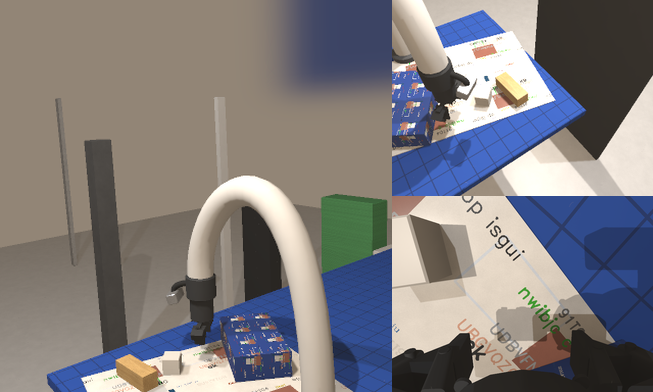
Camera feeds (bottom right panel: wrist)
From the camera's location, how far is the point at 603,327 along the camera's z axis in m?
0.150

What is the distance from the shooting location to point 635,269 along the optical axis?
14.0 cm

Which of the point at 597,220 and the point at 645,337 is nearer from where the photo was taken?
the point at 597,220

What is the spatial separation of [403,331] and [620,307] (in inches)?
7.48

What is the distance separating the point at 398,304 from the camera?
0.140m

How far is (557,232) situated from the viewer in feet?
0.429

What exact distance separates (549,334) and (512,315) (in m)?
0.037

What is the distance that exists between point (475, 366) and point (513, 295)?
0.254ft

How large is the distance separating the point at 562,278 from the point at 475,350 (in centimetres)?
10.0

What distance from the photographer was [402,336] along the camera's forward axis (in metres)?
0.148

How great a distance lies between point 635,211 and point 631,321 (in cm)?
9.1

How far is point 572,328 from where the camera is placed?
0.491 feet

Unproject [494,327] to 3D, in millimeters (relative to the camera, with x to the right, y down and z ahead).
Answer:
(-25, 29, 147)

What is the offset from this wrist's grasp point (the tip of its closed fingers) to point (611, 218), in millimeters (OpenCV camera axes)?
(69, -90, 29)

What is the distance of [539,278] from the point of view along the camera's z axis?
137 mm

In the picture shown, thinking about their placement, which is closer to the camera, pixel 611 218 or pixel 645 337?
pixel 611 218

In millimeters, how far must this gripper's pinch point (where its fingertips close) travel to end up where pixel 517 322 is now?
47

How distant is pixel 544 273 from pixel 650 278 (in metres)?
0.090

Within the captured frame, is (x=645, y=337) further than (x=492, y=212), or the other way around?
(x=645, y=337)

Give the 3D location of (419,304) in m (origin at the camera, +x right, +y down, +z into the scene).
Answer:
(-0.086, 0.008, 0.140)

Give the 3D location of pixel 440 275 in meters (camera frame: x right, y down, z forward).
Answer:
(-0.055, -0.012, 0.114)

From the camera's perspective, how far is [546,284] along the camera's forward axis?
139mm

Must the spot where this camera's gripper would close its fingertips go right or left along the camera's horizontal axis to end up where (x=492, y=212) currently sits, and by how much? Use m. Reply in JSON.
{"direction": "left", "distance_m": 0.021}

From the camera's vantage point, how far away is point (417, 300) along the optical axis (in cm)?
14.0
